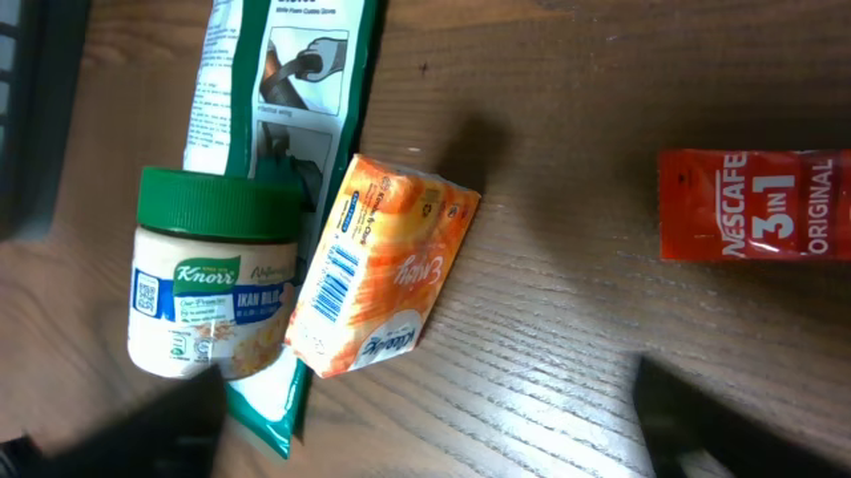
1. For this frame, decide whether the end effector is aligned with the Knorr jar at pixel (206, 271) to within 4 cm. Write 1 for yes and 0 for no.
0
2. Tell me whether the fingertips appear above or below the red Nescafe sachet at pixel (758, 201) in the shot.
The fingertips appear below the red Nescafe sachet at pixel (758, 201) in the shot.
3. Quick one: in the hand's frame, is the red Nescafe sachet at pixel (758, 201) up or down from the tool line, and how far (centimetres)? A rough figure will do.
You'd move 3 cm up.
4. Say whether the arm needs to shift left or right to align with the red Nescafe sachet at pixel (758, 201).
right
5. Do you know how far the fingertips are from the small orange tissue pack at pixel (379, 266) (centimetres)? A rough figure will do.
5 cm.
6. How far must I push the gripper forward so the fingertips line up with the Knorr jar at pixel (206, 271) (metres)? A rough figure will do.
Roughly 0.07 m.
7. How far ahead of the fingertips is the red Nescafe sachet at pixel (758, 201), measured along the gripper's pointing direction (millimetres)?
Looks like 36 mm.
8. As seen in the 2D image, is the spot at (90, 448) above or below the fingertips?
The spot at (90, 448) appears below the fingertips in the 2D image.
